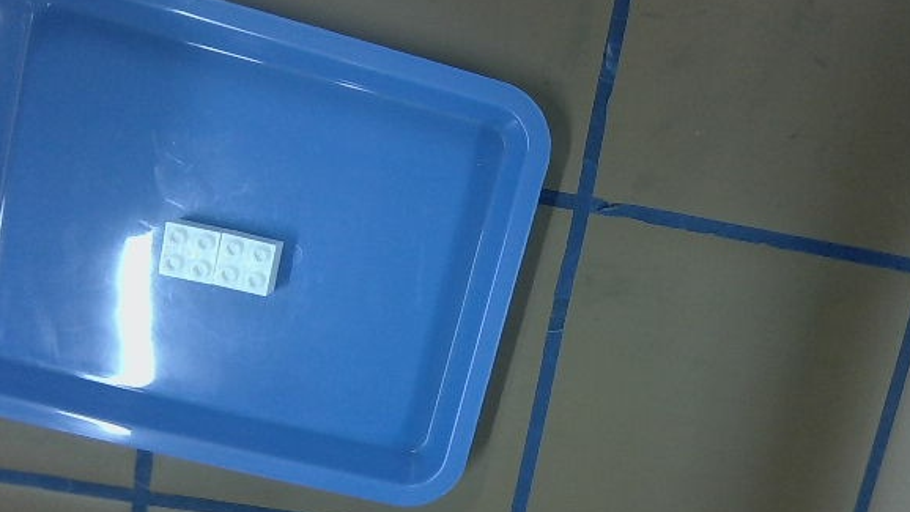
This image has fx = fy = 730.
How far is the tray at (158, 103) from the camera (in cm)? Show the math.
Actual size ≈ 26.5 cm
Opposite edges: (165, 453), (283, 20)
Size in the image = √((283 - 165)² + (453 - 20)²) = 449 px
Depth = focal length × actual size / size in the image = 730 × 26.5 / 449 = 43.1 cm
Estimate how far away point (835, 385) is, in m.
0.494
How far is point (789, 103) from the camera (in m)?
0.460
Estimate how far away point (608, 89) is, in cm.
45.2
